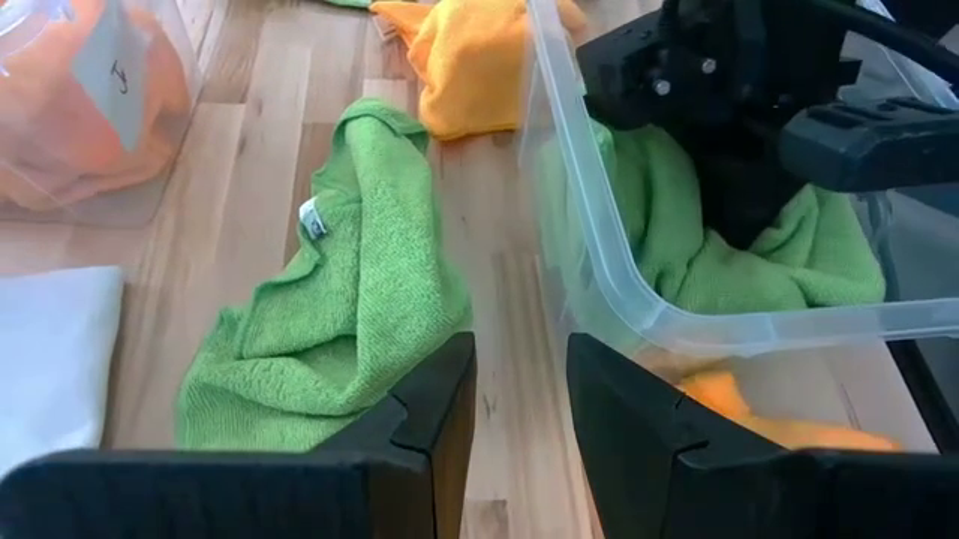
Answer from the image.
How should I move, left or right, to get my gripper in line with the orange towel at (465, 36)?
left
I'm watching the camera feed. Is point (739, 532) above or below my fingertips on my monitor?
below
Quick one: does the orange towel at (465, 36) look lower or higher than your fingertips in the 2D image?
higher
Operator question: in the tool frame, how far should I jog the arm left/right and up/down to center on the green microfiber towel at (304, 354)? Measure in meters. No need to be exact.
0.11 m left, 0.08 m down
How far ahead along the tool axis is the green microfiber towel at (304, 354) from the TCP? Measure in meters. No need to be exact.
0.14 m
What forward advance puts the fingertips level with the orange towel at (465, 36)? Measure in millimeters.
284 mm
